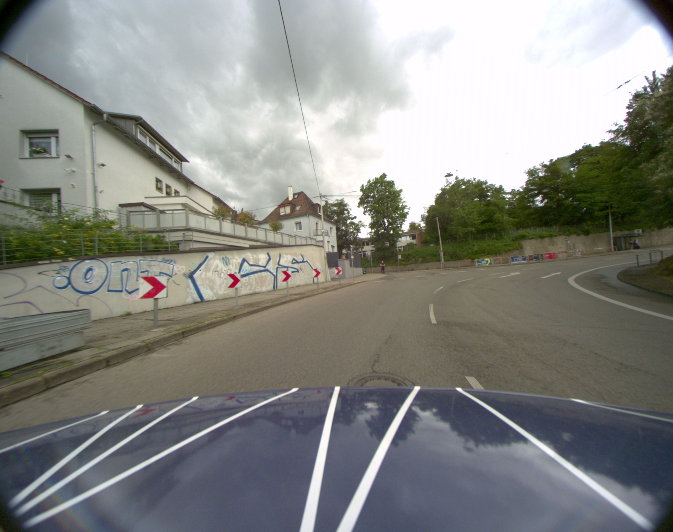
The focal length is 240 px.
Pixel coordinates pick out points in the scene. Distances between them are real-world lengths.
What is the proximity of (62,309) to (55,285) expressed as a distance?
2.25 feet

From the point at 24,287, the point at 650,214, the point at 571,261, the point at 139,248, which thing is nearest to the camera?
the point at 24,287

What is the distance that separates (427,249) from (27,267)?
43.3 m

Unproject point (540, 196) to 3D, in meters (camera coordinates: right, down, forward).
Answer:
(35.54, -12.60, 41.49)

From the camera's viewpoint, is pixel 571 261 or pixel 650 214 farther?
pixel 571 261

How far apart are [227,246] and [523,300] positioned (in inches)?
552

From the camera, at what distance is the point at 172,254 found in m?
9.74

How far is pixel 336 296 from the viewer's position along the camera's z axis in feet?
41.0

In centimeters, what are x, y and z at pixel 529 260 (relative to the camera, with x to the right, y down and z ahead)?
(2510, -105, 3103)

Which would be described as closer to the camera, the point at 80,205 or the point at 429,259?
the point at 80,205

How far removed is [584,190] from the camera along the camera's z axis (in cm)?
4000

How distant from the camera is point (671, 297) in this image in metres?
8.24

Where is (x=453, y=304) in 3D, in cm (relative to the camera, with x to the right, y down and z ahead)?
(414, 126, 842)

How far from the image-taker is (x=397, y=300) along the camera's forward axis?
9388 mm

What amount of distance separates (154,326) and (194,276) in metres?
4.35

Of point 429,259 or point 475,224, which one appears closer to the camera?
point 475,224

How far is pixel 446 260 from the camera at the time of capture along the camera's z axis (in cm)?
3898

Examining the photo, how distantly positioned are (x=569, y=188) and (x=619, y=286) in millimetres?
39205

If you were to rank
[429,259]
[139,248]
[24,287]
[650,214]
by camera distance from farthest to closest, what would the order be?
[429,259] → [650,214] → [139,248] → [24,287]

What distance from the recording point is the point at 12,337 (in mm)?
3133

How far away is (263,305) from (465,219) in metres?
41.3

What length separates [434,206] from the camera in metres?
43.9

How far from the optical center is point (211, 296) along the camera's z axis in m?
11.1
